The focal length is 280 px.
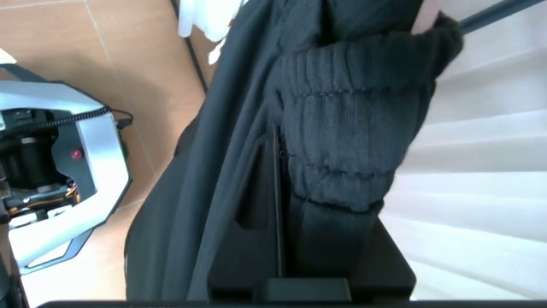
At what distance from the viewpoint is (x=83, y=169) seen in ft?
2.735

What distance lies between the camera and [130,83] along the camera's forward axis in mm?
1089

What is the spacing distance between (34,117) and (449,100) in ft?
4.015

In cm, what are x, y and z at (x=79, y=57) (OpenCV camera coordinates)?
(-71.7, -36.3, 100.9)

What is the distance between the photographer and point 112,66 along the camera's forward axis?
3.485ft

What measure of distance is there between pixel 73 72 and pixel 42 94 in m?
0.262

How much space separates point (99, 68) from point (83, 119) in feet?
1.073

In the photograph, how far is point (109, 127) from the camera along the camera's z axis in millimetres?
853

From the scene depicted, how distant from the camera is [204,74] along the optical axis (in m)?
1.226

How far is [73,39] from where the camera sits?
1005 millimetres

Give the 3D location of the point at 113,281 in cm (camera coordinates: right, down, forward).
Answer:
(-61.7, 48.8, 106.0)

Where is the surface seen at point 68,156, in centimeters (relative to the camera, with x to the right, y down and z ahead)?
(-60.9, 0.4, 81.6)

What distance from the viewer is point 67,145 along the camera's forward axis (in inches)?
31.98

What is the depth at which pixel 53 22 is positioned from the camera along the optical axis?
0.976m

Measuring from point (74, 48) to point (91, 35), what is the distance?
7.7cm

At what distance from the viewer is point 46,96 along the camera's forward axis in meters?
0.786
